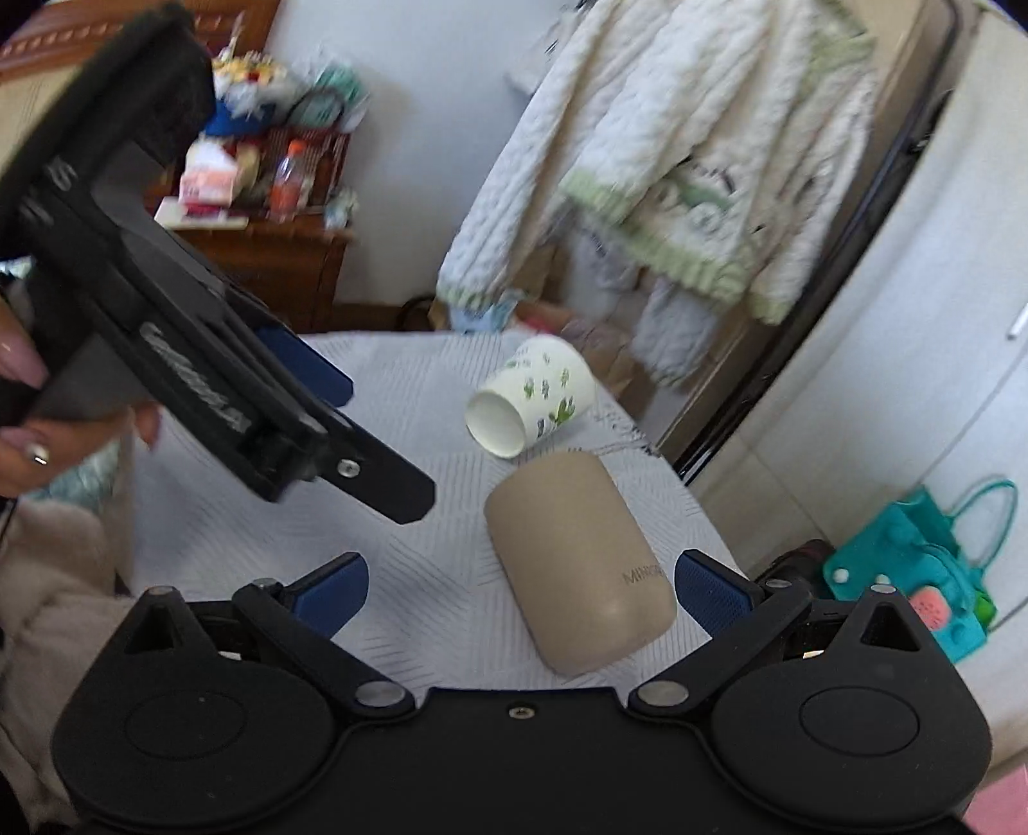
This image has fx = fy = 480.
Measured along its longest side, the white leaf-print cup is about 0.097 m.
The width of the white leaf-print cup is 0.057 m.
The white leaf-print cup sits 0.319 m from the camera.
